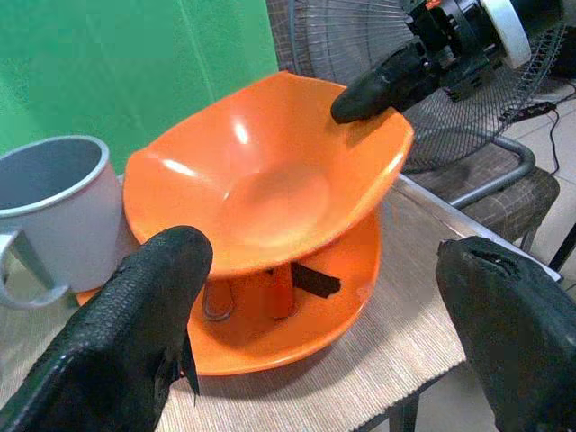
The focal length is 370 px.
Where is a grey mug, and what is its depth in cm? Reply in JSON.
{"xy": [63, 222], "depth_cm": 21.8}
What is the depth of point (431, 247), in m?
0.268
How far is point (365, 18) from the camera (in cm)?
46.8
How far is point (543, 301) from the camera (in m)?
0.066
